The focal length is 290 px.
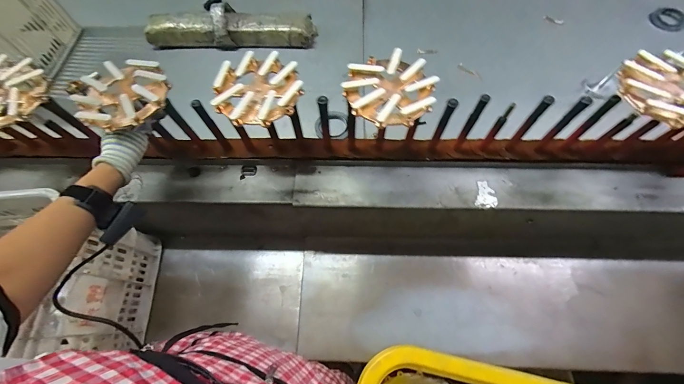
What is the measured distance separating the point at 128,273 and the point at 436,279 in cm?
67.0

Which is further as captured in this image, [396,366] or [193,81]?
[193,81]

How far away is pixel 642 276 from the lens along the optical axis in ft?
2.10

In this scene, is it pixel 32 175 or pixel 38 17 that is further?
pixel 38 17

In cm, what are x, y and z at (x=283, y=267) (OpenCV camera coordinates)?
(-13.9, 18.0, 69.0)

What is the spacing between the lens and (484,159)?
576 millimetres

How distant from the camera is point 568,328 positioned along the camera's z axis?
0.60m

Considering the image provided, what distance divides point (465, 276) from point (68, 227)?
71.9cm

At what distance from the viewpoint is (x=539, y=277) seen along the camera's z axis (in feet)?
2.14

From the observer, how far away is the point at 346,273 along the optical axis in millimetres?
680

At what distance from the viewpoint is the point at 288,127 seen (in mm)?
678

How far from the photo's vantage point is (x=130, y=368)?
239mm

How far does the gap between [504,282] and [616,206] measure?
0.825ft

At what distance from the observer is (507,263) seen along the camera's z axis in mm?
671

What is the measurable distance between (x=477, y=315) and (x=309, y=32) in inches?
30.75

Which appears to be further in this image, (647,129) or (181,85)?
(181,85)

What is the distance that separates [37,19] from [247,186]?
31.80 inches

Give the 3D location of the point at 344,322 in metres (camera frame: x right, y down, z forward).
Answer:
(0.006, 0.286, 0.636)

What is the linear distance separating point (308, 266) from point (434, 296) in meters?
0.29

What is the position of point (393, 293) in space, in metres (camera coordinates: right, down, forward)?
(0.118, 0.232, 0.665)

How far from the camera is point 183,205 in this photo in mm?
601

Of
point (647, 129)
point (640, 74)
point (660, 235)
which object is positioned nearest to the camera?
point (640, 74)

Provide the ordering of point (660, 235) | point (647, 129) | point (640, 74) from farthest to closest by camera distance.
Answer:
point (660, 235) > point (647, 129) > point (640, 74)
